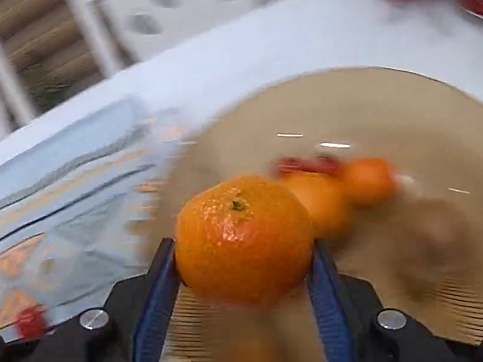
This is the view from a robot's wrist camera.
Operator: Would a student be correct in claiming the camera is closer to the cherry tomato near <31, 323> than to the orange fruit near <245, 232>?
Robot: No
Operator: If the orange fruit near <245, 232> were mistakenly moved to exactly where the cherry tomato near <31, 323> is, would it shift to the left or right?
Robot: Left
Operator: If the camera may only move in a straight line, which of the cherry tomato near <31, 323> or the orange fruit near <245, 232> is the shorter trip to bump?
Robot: The orange fruit
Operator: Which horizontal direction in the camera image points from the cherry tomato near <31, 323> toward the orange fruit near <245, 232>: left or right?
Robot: Right
